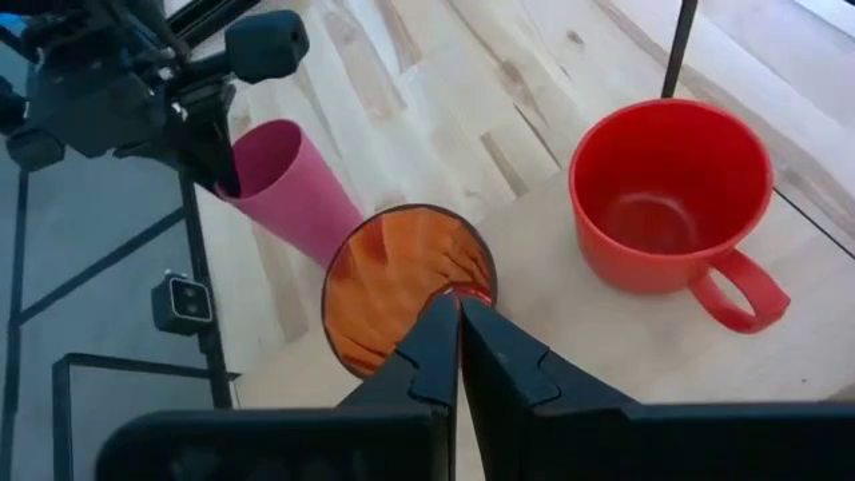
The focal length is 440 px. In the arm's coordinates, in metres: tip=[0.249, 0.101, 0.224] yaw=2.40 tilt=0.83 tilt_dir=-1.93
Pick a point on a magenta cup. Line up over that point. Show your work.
Magenta cup: at (295, 199)
Where the gripper would land: (564, 382)
Gap right in the picture ≈ -0.165 m
Gap up in the picture ≈ 0.124 m
Picture right, in the arm's axes = (cos(yaw), sin(yaw)) = (cos(2.40), sin(2.40)) = (-0.737, 0.675)
Picture up, in the arm's axes = (-sin(yaw), cos(yaw)) = (-0.675, -0.737)
Move = gap right × picture right + gap up × picture up = -0.165 × (-0.737, 0.675) + 0.124 × (-0.675, -0.737) = (0.038, -0.203) m
New position = tip + move = (0.249, 0.101) + (0.038, -0.203) = (0.287, -0.102) m
Distance to move = √(0.038² + (-0.203)²) = 0.207 m
Lined up to begin with (within 0.02 m)? 0.207 ≥ 0.02, so no
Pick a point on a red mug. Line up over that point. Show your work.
Red mug: at (669, 166)
Where the gripper would land: (564, 382)
Gap right in the picture ≈ 0.081 m
Gap up in the picture ≈ 0.113 m
Picture right, in the arm's axes = (cos(yaw), sin(yaw)) = (cos(2.40), sin(2.40)) = (-0.737, 0.675)
Picture up, in the arm's axes = (-sin(yaw), cos(yaw)) = (-0.675, -0.737)
Move = gap right × picture right + gap up × picture up = 0.081 × (-0.737, 0.675) + 0.113 × (-0.675, -0.737) = (-0.136, -0.029) m
New position = tip + move = (0.249, 0.101) + (-0.136, -0.029) = (0.113, 0.072) m
Distance to move = √((-0.136)² + (-0.029)²) = 0.139 m
Lined up to begin with (within 0.02 m)? 0.139 ≥ 0.02, so no
